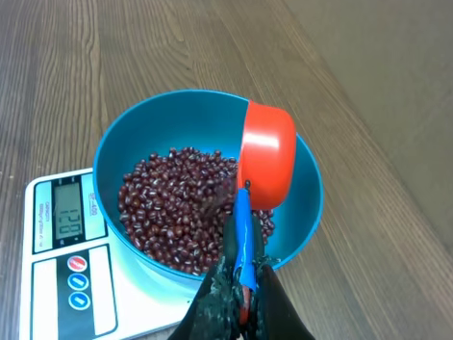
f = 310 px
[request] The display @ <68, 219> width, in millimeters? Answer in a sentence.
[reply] The display @ <68, 219> has a width of 22 millimeters.
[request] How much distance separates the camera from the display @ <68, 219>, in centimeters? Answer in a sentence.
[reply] The display @ <68, 219> sits 26.4 centimeters from the camera.
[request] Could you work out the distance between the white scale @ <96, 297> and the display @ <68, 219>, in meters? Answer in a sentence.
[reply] The display @ <68, 219> lies at a distance from the white scale @ <96, 297> of about 0.074 meters.
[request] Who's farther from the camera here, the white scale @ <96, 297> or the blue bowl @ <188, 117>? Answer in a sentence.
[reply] Looking at the white scale @ <96, 297> and the blue bowl @ <188, 117>, the one further back is the blue bowl.
